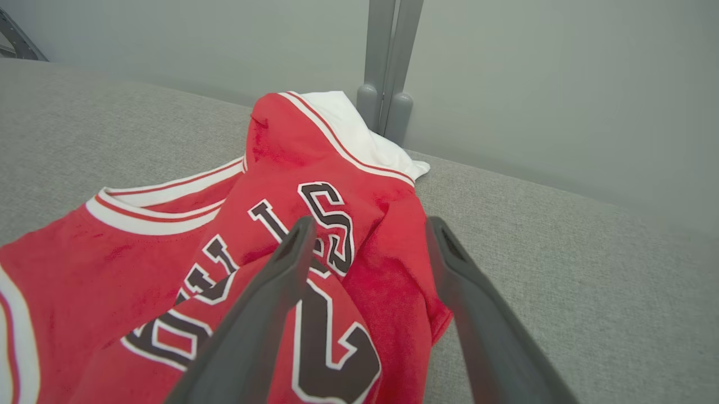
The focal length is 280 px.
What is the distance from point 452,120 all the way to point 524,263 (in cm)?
36.4

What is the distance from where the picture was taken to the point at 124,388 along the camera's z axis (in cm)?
11.7

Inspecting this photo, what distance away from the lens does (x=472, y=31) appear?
38.5 cm

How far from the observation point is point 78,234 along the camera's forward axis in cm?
18.2

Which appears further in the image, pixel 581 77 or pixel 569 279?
pixel 581 77

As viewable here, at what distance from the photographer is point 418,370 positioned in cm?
15.1

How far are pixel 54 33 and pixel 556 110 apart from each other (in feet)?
3.713

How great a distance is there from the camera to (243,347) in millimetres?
61

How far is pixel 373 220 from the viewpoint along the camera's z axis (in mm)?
184

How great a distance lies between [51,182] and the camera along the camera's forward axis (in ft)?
0.693

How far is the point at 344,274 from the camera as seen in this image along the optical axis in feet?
0.539

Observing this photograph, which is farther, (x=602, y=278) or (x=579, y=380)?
(x=602, y=278)

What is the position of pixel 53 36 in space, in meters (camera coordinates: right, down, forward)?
(-0.775, -0.415, 0.651)

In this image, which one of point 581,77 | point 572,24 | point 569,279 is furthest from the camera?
point 581,77

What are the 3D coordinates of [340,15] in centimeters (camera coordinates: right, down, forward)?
(-2.9, -28.3, 42.3)

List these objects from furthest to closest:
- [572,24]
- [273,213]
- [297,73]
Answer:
[297,73]
[572,24]
[273,213]

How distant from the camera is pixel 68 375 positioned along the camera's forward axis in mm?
142

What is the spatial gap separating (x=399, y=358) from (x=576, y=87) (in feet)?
1.512

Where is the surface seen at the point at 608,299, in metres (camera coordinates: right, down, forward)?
(0.186, 0.075, 0.201)

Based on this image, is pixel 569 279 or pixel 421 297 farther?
pixel 569 279

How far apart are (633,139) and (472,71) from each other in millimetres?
286

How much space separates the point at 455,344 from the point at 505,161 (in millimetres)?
471

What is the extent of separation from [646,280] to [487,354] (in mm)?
255
